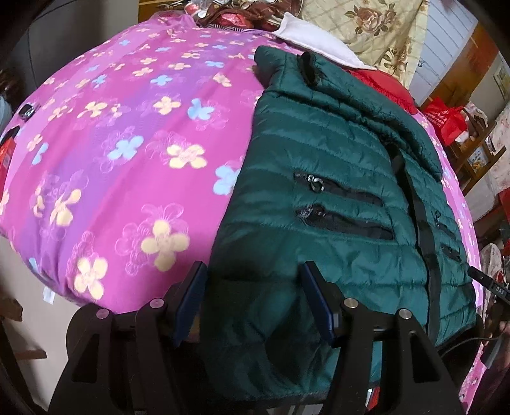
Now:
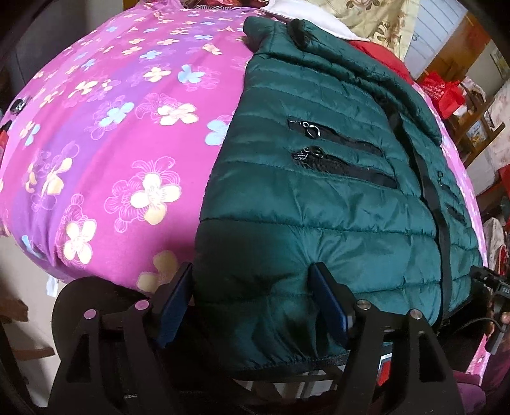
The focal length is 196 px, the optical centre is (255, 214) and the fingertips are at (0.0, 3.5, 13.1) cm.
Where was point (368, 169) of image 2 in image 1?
[367, 222]
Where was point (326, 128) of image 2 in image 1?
[330, 180]
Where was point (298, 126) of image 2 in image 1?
[303, 180]
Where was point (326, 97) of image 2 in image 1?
[332, 144]
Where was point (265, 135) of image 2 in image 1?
[272, 192]
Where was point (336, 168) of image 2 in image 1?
[336, 226]
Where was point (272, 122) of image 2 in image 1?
[279, 176]
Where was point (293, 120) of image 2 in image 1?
[298, 173]
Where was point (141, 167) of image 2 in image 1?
[151, 212]
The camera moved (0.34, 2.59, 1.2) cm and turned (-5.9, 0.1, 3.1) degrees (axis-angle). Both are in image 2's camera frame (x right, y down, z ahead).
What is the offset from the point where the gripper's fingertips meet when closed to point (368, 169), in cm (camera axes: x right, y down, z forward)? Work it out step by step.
In image 1: (367, 222)
Lens distortion: too large to triangulate
Depth ≈ 15.3 cm
Right of the camera ≈ 10.3 cm
Down from the camera ≈ -4.1 cm
Offset = (right, down, depth) - fingertips = (10.3, -4.1, 15.3) - (0.0, 3.5, 13.1) = (10.3, -7.6, 2.2) cm
Between the fingers? no
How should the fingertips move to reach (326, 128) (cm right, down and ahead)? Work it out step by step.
In image 1: (330, 180)
Lens distortion: too large to triangulate
Depth ≈ 16.6 cm
Right of the camera ≈ 6.8 cm
Down from the camera ≈ -8.2 cm
Offset = (right, down, depth) - fingertips = (6.8, -8.2, 16.6) - (0.0, 3.5, 13.1) = (6.8, -11.7, 3.5) cm
Between the fingers? no
